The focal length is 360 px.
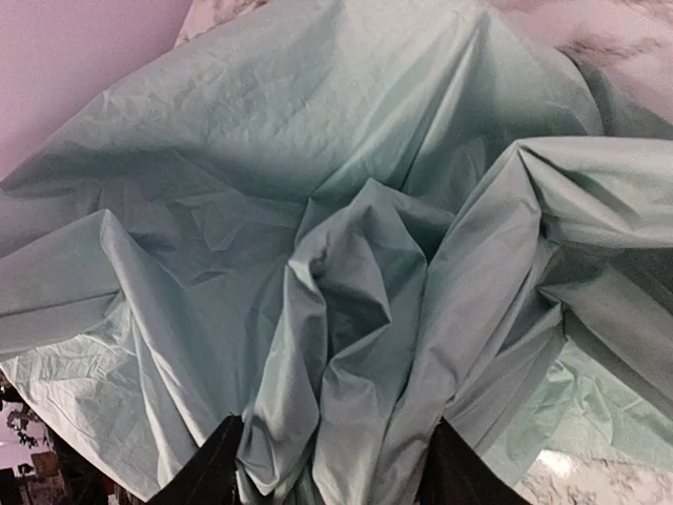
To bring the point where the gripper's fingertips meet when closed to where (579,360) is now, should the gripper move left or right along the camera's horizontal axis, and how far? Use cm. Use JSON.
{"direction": "right", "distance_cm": 14.8}

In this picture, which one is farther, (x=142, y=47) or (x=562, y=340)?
(x=142, y=47)

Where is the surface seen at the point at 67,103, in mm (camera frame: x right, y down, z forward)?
(-494, -278, 528)

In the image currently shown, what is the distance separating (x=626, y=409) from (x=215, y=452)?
22.7 cm

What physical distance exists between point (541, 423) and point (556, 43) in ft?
0.842

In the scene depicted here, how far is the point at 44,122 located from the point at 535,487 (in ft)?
2.801

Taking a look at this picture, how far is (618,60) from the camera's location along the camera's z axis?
164 mm

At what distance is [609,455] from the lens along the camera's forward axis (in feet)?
0.516

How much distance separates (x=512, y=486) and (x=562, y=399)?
0.071 metres

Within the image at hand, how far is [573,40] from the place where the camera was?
0.184 m

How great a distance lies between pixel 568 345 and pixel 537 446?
73mm

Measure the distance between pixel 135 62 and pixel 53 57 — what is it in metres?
0.171

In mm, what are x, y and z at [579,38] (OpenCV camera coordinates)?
(176, -147, 180)

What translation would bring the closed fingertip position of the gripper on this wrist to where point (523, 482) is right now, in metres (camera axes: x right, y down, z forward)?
(0.135, 0.110, 0.098)

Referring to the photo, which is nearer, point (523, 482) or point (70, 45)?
point (523, 482)

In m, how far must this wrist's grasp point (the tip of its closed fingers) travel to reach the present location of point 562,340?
0.155

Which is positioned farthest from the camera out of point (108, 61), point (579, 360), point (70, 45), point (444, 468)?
point (108, 61)

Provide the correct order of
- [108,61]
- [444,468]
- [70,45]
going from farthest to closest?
[108,61] → [70,45] → [444,468]

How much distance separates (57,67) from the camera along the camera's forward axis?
1.577 feet

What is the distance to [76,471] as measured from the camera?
7.255ft

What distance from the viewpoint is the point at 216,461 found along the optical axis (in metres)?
0.068

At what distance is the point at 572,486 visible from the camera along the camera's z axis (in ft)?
0.553

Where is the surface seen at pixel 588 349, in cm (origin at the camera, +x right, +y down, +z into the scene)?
(14.9, 5.7, 16.5)

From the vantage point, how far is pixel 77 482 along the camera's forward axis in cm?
207.2

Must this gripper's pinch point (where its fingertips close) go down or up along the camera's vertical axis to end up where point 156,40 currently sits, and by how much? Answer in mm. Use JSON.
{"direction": "up", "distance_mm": 474}

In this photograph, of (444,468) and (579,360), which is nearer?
(444,468)

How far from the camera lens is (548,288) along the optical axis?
6.41 inches
